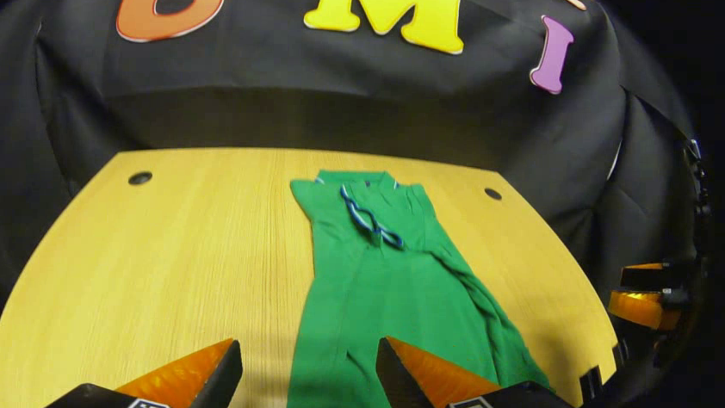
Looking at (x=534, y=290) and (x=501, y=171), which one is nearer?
(x=534, y=290)

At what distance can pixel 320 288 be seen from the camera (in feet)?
1.04

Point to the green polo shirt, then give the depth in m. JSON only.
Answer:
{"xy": [388, 324], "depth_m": 0.294}

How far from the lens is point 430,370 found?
0.11 m

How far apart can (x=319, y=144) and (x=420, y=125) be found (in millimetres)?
243

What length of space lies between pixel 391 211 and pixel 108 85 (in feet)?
2.26

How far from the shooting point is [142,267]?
0.892ft

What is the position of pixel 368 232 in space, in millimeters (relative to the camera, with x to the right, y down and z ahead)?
(9, 50, 420)

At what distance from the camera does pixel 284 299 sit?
0.979ft

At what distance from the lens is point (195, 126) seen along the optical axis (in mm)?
500

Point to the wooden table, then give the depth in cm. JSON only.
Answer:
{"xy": [151, 264], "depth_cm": 28.0}

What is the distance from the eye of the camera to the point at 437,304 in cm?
33.5

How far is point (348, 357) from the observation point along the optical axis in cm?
25.0

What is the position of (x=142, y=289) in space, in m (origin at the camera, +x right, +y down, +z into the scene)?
(-0.271, 0.116, 0.246)

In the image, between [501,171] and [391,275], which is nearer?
[391,275]

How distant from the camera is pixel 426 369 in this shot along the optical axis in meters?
0.11

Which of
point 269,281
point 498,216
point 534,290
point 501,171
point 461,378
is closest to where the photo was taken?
point 461,378

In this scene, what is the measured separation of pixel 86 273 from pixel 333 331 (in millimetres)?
360

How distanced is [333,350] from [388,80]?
1.831 feet
